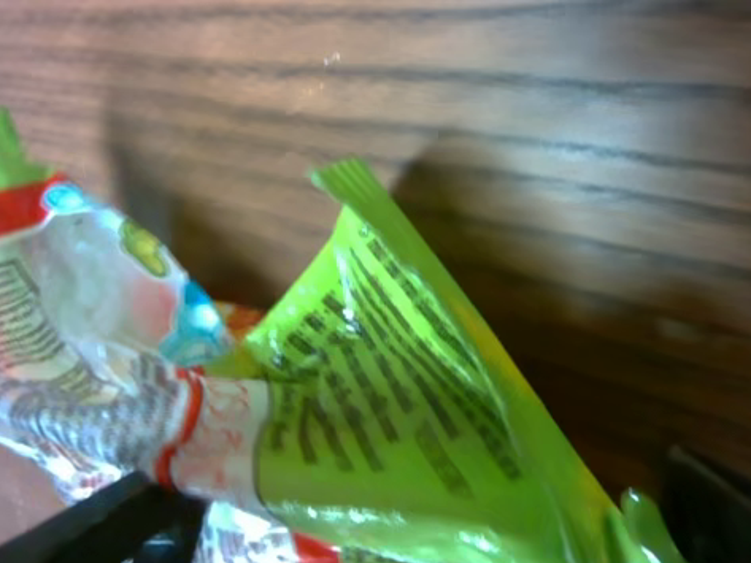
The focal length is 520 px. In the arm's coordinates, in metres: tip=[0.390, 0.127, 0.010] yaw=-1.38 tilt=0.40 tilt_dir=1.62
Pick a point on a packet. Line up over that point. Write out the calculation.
Packet: pixel (359, 430)
Going straight down, the gripper lands at: (432, 472)
Offset right in the image ≈ -0.007 m
Offset up in the image ≈ 0.015 m
Image right, in the arm's axes = (cos(yaw), sin(yaw)) = (cos(-1.38), sin(-1.38)) = (0.190, -0.982)
Image up, in the arm's axes = (-sin(yaw), cos(yaw)) = (0.982, 0.190)
Move = offset right × image right + offset up × image up = -0.007 × (0.190, -0.982) + 0.015 × (0.982, 0.190) = (0.013, 0.010) m
Target = tip + move = (0.390, 0.127) + (0.013, 0.010) = (0.403, 0.137) m
Distance to move = √(0.013² + 0.010²) = 0.016 m
Lined up to begin with (within 0.02 m)? 0.016 < 0.02, so yes
